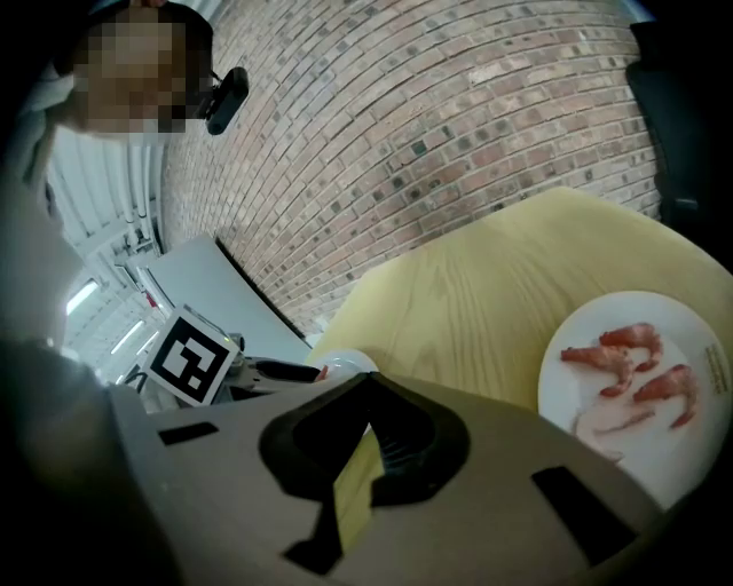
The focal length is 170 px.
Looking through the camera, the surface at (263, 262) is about 104.2 cm away.
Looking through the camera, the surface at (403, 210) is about 60.0 cm away.
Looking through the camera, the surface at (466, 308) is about 19.3 cm away.
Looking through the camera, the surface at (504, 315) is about 15.0 cm away.
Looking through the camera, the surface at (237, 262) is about 115.8 cm away.
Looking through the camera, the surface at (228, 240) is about 104.4 cm away.
